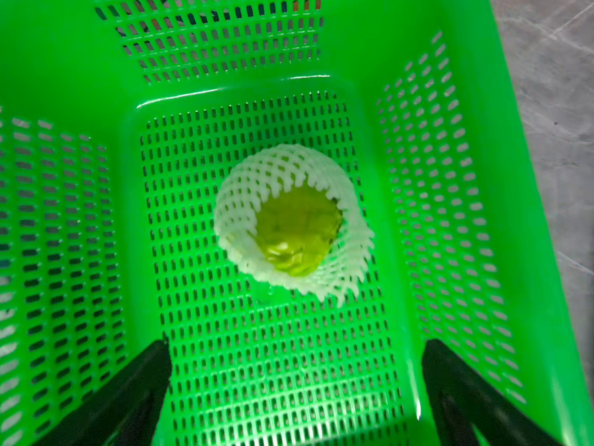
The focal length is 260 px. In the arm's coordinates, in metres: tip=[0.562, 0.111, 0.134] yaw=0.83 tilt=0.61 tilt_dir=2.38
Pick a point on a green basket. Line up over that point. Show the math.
Green basket: pixel (93, 95)
Going straight down, the gripper lands at: (288, 298)
Error right in the picture ~ -0.132 m
Error up in the picture ~ 0.128 m
Picture right, in the arm's axes = (cos(yaw), sin(yaw)) = (cos(0.83), sin(0.83)) = (0.675, 0.738)
Picture up, in the arm's axes = (-sin(yaw), cos(yaw)) = (-0.738, 0.675)
Move = error right * picture right + error up * picture up = -0.132 * (0.675, 0.738) + 0.128 * (-0.738, 0.675) = (-0.184, -0.011) m
Target = tip + move = (0.562, 0.111) + (-0.184, -0.011) = (0.378, 0.100) m
Distance to move = sqrt((-0.184)**2 + (-0.011)**2) = 0.184 m
Lined up to begin with (within 0.02 m)? 0.184 >= 0.02, so no
